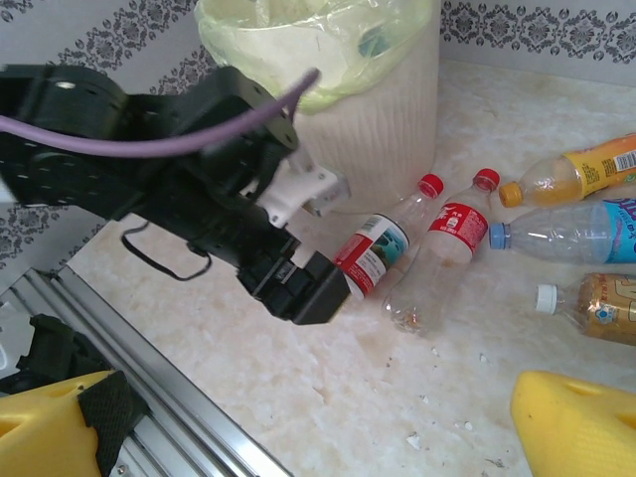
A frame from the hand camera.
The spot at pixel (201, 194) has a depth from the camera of 266mm.
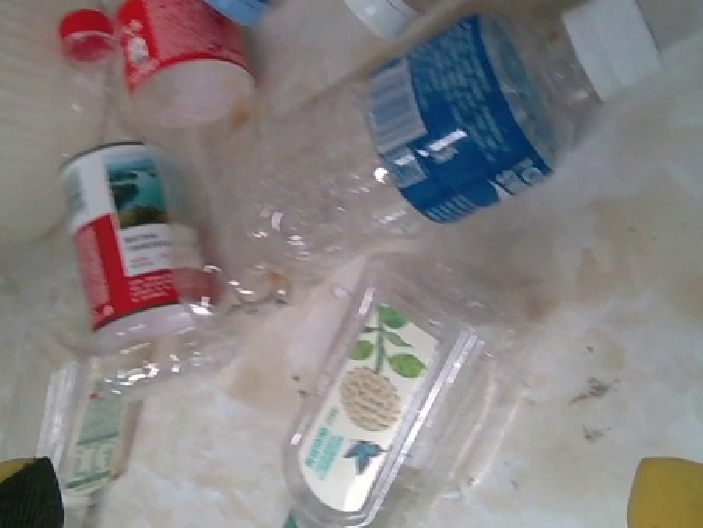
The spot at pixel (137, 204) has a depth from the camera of 306mm.
